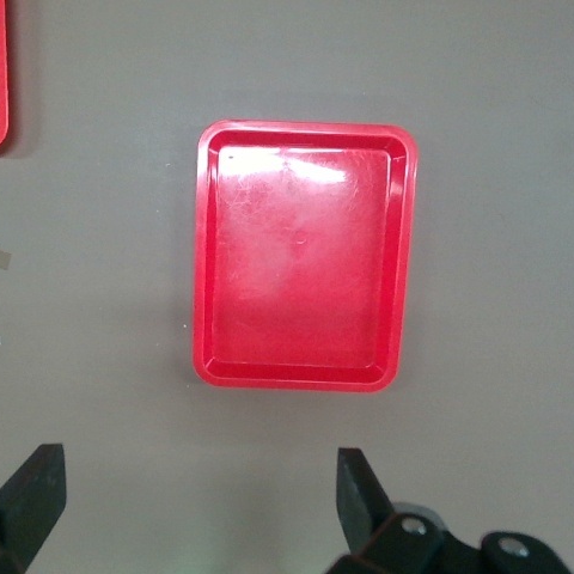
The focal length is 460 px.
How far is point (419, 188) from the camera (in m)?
0.584
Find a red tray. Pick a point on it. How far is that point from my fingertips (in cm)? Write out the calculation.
Where the fingertips would meet: pixel (205, 457), depth ≈ 16.4 cm
Red tray: pixel (306, 203), depth ≈ 59.0 cm
Ahead = object depth − fingertip depth = 59.0 − 16.4 = 42.6 cm
Right of the fingertips ≈ 10.1 cm
Down from the fingertips ≈ -16.8 cm
Distance = √(ahead² + right² + down²) = √(42.6² + 10.1² + (-16.8)²) = 46.9 cm
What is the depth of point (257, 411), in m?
0.637
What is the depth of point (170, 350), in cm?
62.8
